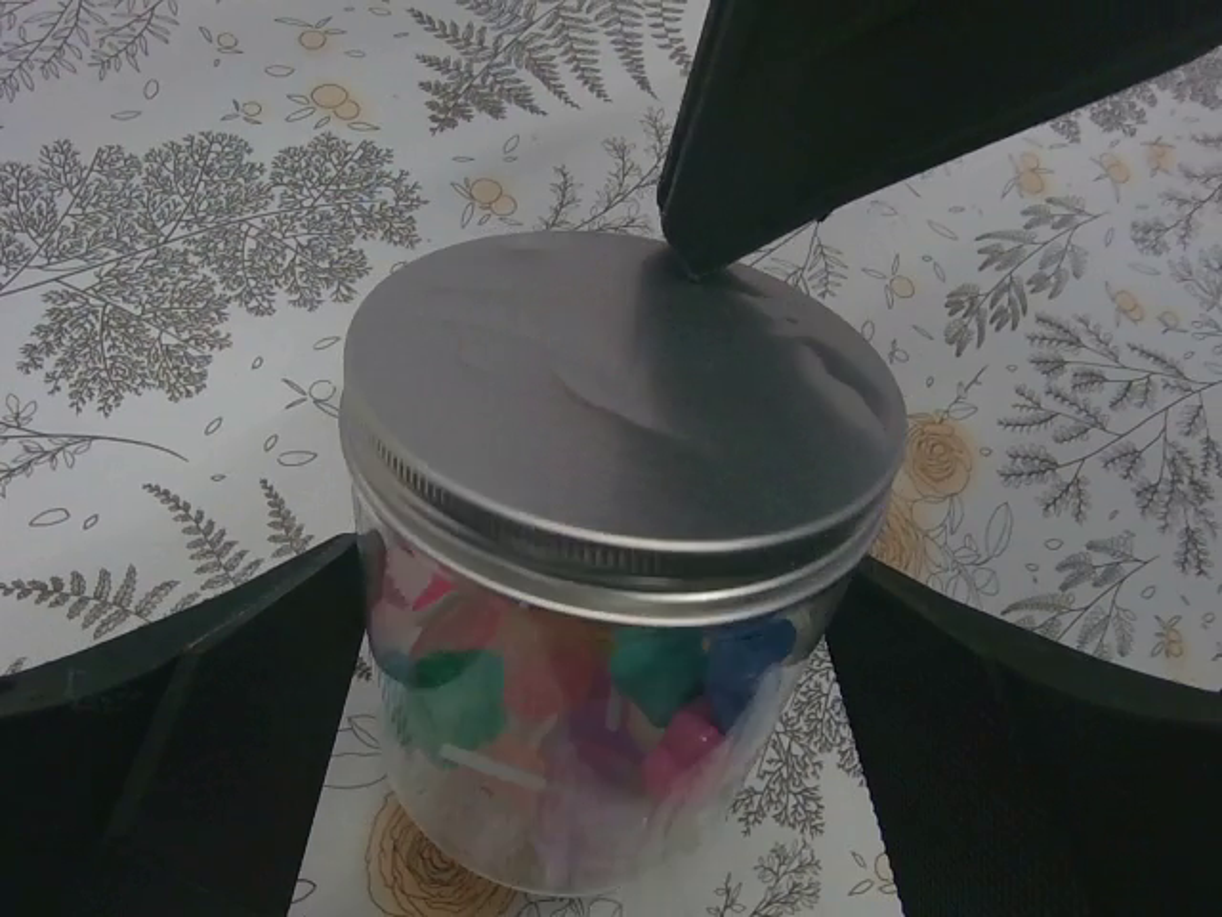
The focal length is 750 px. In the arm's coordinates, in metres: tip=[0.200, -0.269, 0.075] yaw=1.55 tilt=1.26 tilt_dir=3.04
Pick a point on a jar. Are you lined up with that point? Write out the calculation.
Jar: pixel (621, 467)
Going straight down, the gripper lands at: (589, 556)
Gap right in the picture ≈ -0.009 m (measured in the arm's xy plane; from this camera angle, the point appears right of the landing spot)
Gap up in the picture ≈ -0.005 m (measured in the arm's xy plane; from this camera angle, the point appears above the landing spot)
Picture right, in the arm's axes = (cos(yaw), sin(yaw)) = (cos(1.55), sin(1.55)) = (0.021, 1.000)
Picture up, in the arm's axes = (-sin(yaw), cos(yaw)) = (-1.000, 0.021)
Move = gap right * picture right + gap up * picture up = -0.009 * (0.021, 1.000) + (-0.005) * (-1.000, 0.021) = (0.005, -0.009) m
Goal = tip + move = (0.200, -0.269) + (0.005, -0.009) = (0.205, -0.278) m
Distance to move = sqrt(0.005^2 + (-0.009)^2) = 0.010 m
Lined up (within 0.02 m)? 0.010 < 0.02, so yes
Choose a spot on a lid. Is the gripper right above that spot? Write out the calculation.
Lid: pixel (600, 419)
Going straight down, the gripper lands at: (589, 556)
Gap right in the picture ≈ -0.011 m
Gap up in the picture ≈ 0.003 m
Picture right, in the arm's axes = (cos(yaw), sin(yaw)) = (cos(1.55), sin(1.55)) = (0.021, 1.000)
Picture up, in the arm's axes = (-sin(yaw), cos(yaw)) = (-1.000, 0.021)
Move = gap right * picture right + gap up * picture up = -0.011 * (0.021, 1.000) + 0.003 * (-1.000, 0.021) = (-0.003, -0.011) m
Goal = tip + move = (0.200, -0.269) + (-0.003, -0.011) = (0.197, -0.280) m
Distance to move = sqrt((-0.003)^2 + (-0.011)^2) = 0.011 m
Lined up (within 0.02 m)? 0.011 < 0.02, so yes
